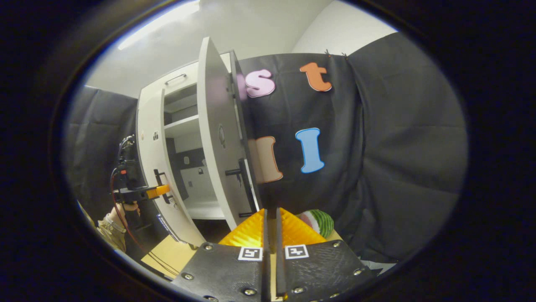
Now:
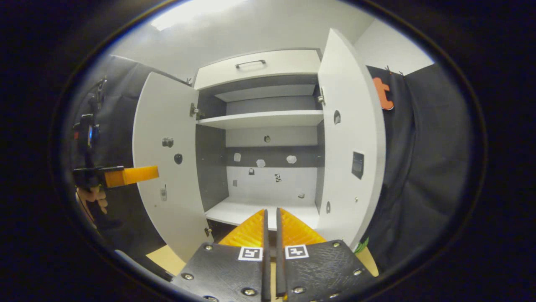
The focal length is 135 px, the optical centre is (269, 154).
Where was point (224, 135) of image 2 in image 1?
[173, 143]
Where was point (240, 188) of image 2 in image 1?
[196, 187]
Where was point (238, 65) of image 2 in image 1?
[166, 82]
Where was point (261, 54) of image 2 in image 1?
[183, 69]
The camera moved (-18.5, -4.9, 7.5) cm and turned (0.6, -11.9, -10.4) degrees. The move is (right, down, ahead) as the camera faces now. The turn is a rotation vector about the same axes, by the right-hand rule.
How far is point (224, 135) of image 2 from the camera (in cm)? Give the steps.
Match in image 1: (173, 143)
Lens distortion: too large to triangulate
Depth by eye: about 75.8 cm
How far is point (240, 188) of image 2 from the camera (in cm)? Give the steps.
Match in image 1: (196, 187)
Lens distortion: too large to triangulate
Depth by eye: about 78.7 cm
